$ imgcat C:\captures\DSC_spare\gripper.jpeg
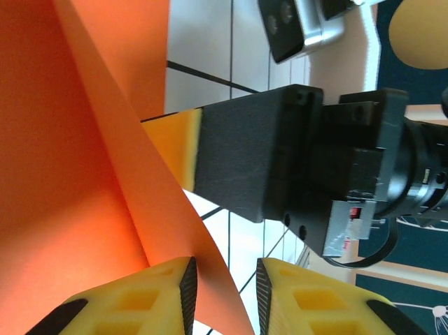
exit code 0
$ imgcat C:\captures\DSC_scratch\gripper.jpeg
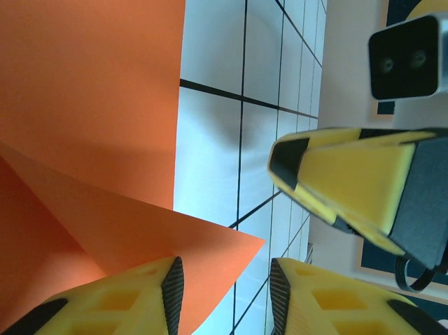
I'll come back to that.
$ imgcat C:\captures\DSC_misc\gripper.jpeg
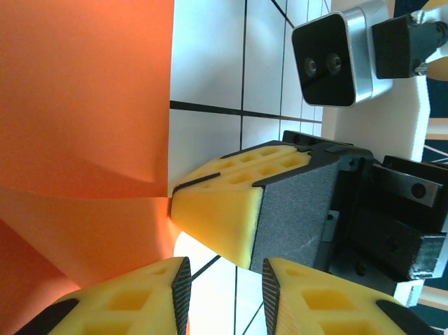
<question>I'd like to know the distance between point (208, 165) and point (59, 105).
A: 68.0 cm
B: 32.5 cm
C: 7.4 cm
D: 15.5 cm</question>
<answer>C: 7.4 cm</answer>
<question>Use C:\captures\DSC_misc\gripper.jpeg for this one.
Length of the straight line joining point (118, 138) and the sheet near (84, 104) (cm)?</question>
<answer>1.8 cm</answer>
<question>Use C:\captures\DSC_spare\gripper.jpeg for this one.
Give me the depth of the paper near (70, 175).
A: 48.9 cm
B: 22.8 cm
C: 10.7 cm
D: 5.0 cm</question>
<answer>C: 10.7 cm</answer>
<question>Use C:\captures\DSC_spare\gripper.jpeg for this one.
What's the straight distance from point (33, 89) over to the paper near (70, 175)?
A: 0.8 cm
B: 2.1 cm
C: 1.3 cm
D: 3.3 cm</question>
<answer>D: 3.3 cm</answer>
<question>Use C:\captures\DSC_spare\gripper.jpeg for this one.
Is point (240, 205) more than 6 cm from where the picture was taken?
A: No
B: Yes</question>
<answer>B: Yes</answer>
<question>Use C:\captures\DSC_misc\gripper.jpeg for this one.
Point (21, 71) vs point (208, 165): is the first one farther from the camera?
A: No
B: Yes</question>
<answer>A: No</answer>
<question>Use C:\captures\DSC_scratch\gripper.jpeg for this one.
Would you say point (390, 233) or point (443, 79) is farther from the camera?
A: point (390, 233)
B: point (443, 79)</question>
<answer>B: point (443, 79)</answer>
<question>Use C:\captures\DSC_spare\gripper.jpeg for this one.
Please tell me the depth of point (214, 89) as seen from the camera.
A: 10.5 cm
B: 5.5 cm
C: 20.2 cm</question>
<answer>C: 20.2 cm</answer>
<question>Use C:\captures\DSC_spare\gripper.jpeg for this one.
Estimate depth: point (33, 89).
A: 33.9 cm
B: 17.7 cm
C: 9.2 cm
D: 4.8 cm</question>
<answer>C: 9.2 cm</answer>
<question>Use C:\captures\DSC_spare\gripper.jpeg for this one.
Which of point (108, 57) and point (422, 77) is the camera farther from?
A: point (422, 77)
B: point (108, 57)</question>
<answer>A: point (422, 77)</answer>
